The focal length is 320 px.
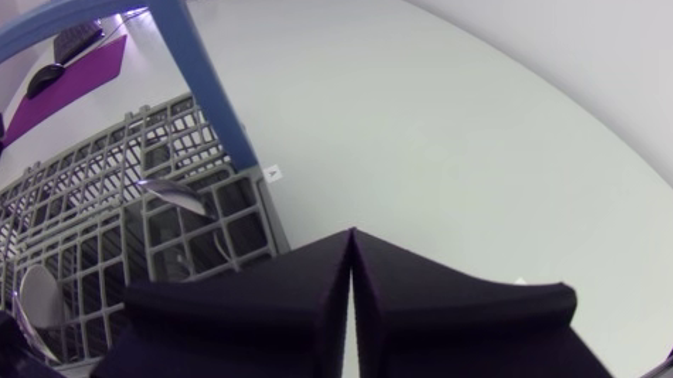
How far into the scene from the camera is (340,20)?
49.4cm

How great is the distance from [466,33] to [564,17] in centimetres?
17.9

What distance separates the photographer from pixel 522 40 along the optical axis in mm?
374

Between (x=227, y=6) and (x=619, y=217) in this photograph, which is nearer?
(x=619, y=217)

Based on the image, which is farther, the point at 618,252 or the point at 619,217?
the point at 619,217

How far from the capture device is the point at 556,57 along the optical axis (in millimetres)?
335

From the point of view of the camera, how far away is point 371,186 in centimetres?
27.8

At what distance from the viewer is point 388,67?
15.32 inches

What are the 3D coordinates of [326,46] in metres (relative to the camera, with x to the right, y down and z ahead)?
(-0.016, -0.207, 0.435)

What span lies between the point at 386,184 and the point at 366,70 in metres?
0.185

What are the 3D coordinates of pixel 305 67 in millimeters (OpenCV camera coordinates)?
(-43, -160, 404)

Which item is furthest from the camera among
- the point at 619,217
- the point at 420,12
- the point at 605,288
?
the point at 420,12

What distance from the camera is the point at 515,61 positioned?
38.9cm

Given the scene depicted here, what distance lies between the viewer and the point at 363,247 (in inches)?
3.23

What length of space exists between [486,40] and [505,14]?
0.062 m

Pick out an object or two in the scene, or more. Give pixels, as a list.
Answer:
- spoon [172, 194]
- handle [186, 43]

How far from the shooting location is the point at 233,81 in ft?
1.305

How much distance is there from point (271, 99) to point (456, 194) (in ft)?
0.767
